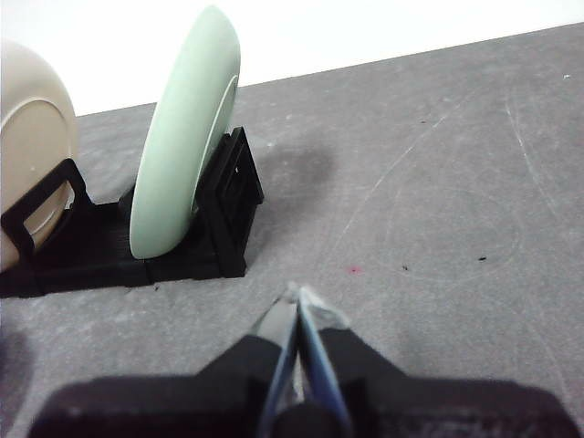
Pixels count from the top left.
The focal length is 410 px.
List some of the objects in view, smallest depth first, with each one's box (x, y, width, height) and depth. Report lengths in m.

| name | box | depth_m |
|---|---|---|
| light green plate | [130, 6, 110, 252] | 0.242 |
| beige plate | [0, 41, 78, 229] | 0.343 |

